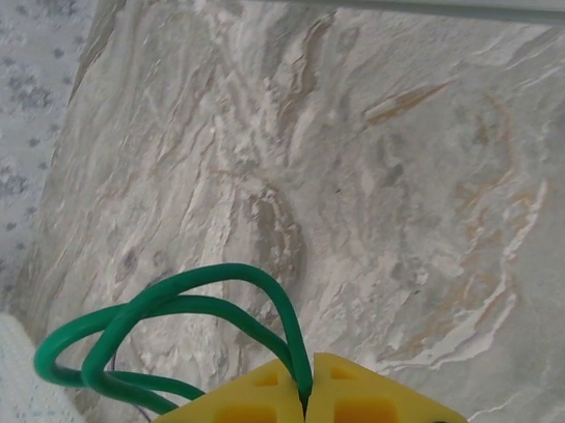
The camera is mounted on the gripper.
what depth is pixel (553,130) at
No need to be exact. -> 19 cm.
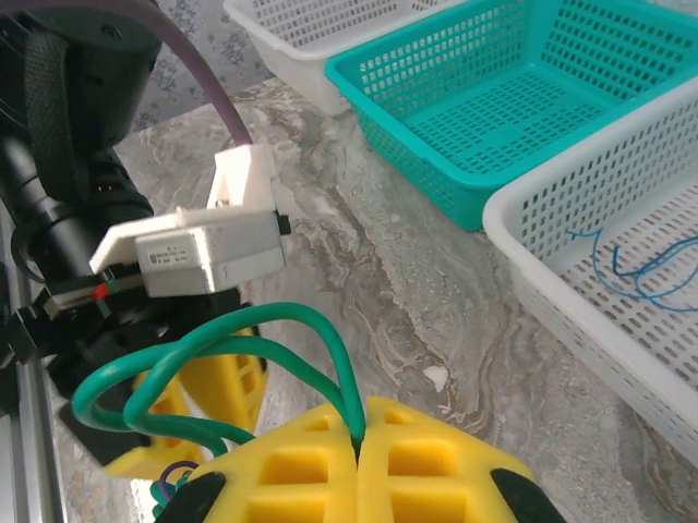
what depth is pixel (82,354) at
No need to be exact. -> 18 cm.
